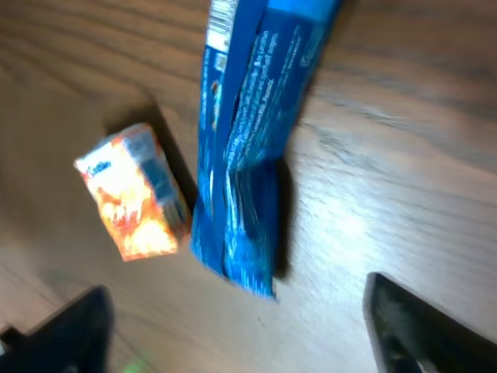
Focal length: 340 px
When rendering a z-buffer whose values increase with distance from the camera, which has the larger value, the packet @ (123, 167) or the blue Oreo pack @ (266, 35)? The packet.
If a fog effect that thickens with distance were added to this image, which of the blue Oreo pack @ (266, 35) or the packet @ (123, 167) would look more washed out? The packet.
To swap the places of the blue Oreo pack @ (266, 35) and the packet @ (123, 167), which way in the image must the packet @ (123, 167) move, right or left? Right.
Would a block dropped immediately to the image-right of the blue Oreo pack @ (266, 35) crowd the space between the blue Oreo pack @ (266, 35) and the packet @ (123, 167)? No.
